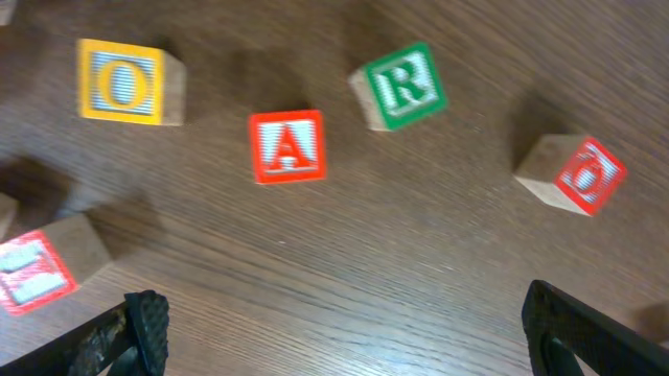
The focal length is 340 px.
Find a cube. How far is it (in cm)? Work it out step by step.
Position in the image: (54, 256)
Opposite edges: (33, 231), (62, 296)
Size in the image = √((62 − 33)² + (296 − 231)²) = 71 px
True size ≈ 3.0 cm
Distance from the camera = focal length × true size ÷ size in the image = 340 × 3.0 ÷ 71 = 14.4 cm
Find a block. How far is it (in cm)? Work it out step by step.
Position in the image: (131, 74)
Opposite edges: (126, 121), (134, 46)
Size in the image = √((134 − 126)² + (121 − 46)²) = 75 px
True size ≈ 2.9 cm
Distance from the camera = focal length × true size ÷ size in the image = 340 × 2.9 ÷ 75 = 13.1 cm
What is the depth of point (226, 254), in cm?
18.0
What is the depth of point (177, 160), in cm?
16.9
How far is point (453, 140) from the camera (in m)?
0.187
